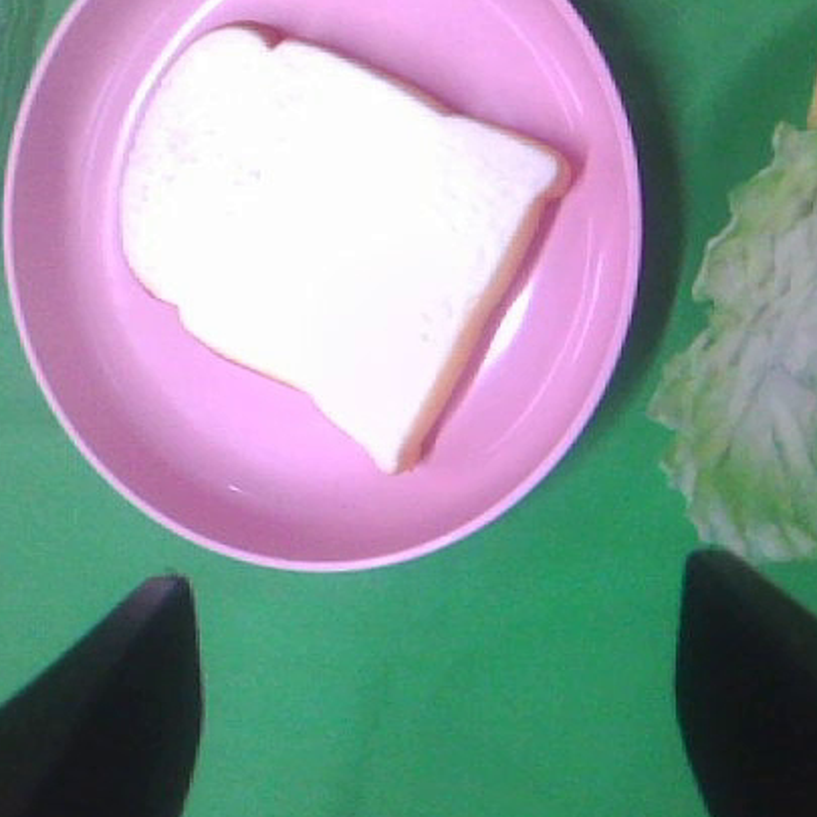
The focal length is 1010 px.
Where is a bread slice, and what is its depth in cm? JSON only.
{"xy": [331, 224], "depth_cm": 30.5}
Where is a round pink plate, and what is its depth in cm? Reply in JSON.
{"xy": [220, 450], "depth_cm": 34.4}
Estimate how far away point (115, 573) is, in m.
0.373
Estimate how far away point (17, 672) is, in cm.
39.2
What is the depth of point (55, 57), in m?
0.331
